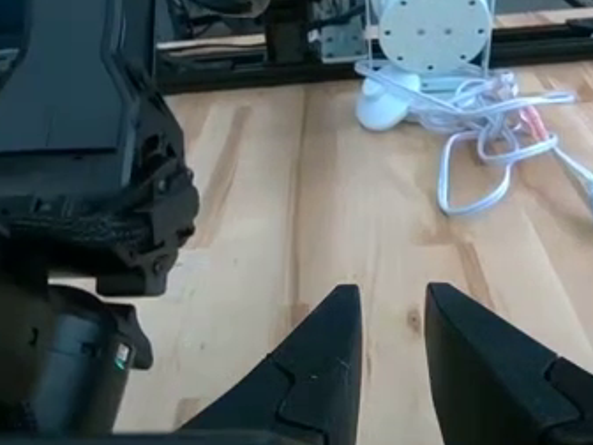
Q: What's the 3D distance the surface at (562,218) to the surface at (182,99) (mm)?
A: 415
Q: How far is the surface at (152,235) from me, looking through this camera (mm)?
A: 197
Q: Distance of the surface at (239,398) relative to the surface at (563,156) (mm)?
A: 416
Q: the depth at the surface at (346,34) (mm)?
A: 654
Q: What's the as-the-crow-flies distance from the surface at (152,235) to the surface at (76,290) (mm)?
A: 33
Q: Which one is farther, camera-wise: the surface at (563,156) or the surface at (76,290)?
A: surface at (563,156)
